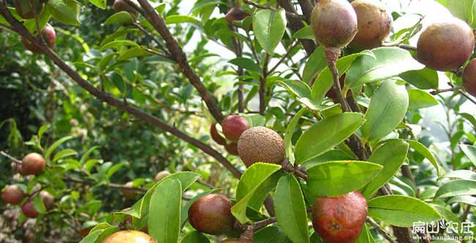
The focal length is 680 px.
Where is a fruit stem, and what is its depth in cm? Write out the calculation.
Location: (335, 75)
Endpoints: (329, 47), (344, 111)
Size in pixels = √((344 − 329)² + (111 − 47)²) = 66 px
Actual size ≈ 4.0 cm
Depth = focal length × actual size / size in pixels = 680 × 4.0 / 66 = 41.2 cm
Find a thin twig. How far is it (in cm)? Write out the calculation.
Location: (283, 58)
Endpoints: (269, 72), (297, 42)
Size in pixels = √((297 − 269)² + (72 − 42)²) = 41 px
Actual size ≈ 4.0 cm
Depth = focal length × actual size / size in pixels = 680 × 4.0 / 41 = 66.3 cm
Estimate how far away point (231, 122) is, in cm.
56.3
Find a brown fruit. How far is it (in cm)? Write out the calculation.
Location: (445, 45)
Endpoints: (417, 58), (472, 32)
Size in pixels = √((472 − 417)² + (58 − 32)²) = 61 px
Actual size ≈ 4.3 cm
Depth = focal length × actual size / size in pixels = 680 × 4.3 / 61 = 47.9 cm
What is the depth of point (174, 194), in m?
0.402
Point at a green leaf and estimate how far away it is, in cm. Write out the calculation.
Location: (381, 66)
Endpoints: (346, 75), (412, 57)
Size in pixels = √((412 − 346)² + (75 − 57)²) = 68 px
Actual size ≈ 4.5 cm
Depth = focal length × actual size / size in pixels = 680 × 4.5 / 68 = 45.0 cm
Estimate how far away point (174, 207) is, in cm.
39.9
